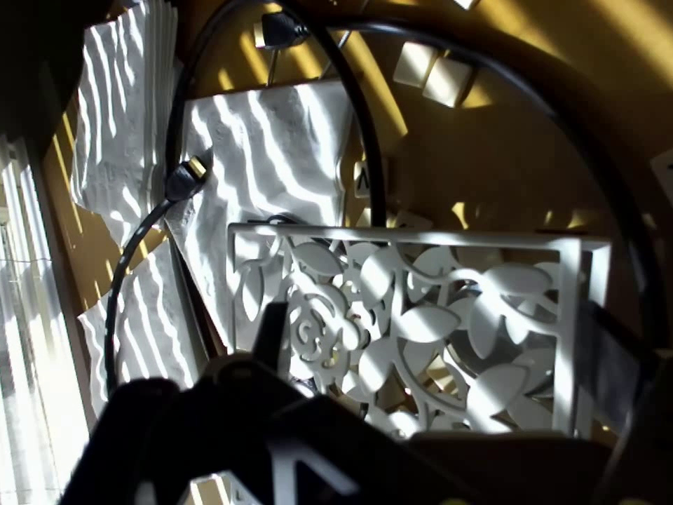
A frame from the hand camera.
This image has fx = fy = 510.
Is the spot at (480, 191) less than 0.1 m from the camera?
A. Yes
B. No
B. No

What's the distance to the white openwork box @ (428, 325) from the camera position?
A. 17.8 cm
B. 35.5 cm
A. 17.8 cm

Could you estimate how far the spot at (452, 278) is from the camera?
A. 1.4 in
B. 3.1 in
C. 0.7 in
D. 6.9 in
D. 6.9 in

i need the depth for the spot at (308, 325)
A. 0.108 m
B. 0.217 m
B. 0.217 m

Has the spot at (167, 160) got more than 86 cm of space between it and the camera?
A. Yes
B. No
B. No

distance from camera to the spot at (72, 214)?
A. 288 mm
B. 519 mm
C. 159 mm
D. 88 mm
B. 519 mm

